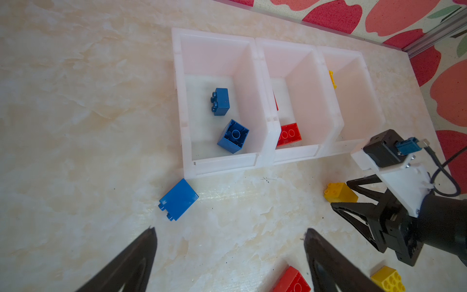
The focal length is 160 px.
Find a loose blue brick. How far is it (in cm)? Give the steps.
Pixel: (179, 199)
Edge pixels: (169, 191), (186, 209)
Apparent span = sqrt((186 - 169)^2 + (209 - 191)^2) = 25 px
True span: about 3.1 cm
Depth = focal length * true span / apparent span = 160 * 3.1 / 25 = 19.8 cm
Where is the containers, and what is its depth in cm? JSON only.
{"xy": [225, 165], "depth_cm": 23.2}
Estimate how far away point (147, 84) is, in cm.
26.4
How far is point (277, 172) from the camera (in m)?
0.298
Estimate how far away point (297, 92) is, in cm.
32.5
